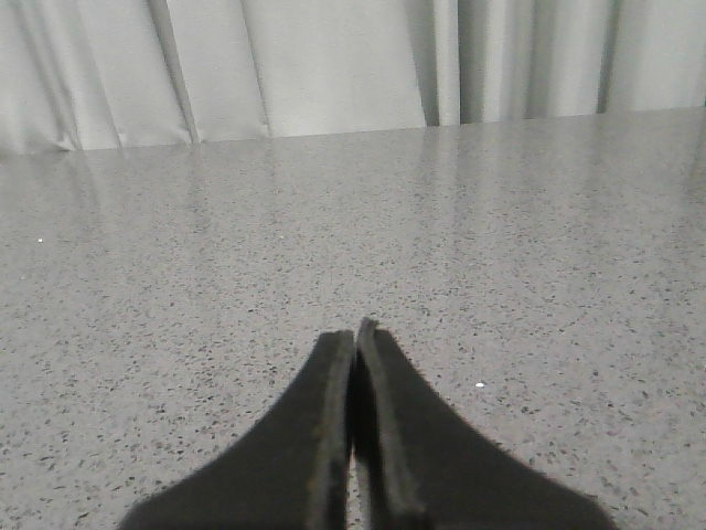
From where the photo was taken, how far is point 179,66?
2.065ft

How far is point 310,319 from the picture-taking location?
0.945 ft

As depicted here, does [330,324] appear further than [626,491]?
Yes

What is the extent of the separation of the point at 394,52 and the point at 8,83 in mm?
455

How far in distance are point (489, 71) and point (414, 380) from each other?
2.127 ft

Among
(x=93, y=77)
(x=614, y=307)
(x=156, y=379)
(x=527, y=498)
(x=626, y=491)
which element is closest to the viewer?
(x=527, y=498)

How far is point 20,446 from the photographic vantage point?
0.217 metres

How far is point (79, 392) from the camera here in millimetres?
245

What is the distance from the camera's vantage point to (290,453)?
71mm

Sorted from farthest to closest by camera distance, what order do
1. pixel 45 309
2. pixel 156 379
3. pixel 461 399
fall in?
pixel 45 309
pixel 156 379
pixel 461 399

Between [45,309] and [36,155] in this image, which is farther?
[36,155]

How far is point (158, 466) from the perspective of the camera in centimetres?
20.3

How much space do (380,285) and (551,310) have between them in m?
0.095

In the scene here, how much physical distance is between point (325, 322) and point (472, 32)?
1.698 ft

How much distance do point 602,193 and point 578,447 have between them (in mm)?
282

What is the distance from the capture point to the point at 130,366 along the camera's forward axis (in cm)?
26.1

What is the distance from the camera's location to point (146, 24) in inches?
23.89

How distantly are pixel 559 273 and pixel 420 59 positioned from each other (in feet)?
1.384

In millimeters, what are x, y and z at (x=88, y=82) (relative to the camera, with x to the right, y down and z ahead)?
(-312, -186, 642)

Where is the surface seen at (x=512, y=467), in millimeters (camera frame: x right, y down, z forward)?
(20, 28, 68)

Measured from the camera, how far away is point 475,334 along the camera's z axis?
0.875ft

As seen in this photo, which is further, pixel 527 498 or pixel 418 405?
pixel 418 405

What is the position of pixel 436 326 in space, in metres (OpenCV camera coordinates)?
(0.042, 0.044, 0.275)
